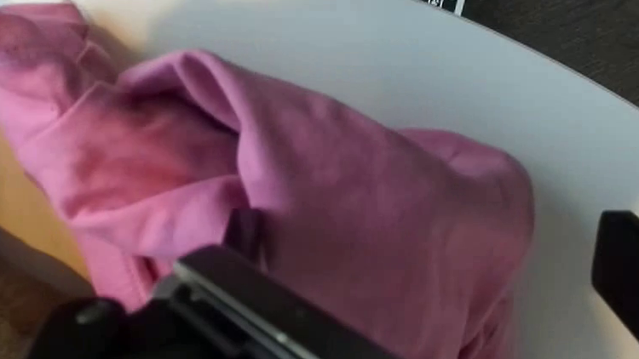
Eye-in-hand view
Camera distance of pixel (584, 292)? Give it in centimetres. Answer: 24.3 cm
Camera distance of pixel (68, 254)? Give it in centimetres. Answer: 24.4 cm
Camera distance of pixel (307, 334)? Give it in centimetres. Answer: 9.3 cm
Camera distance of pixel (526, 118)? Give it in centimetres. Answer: 23.5 cm
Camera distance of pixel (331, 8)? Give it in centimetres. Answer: 23.7 cm
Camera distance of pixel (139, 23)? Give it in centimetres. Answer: 24.0 cm
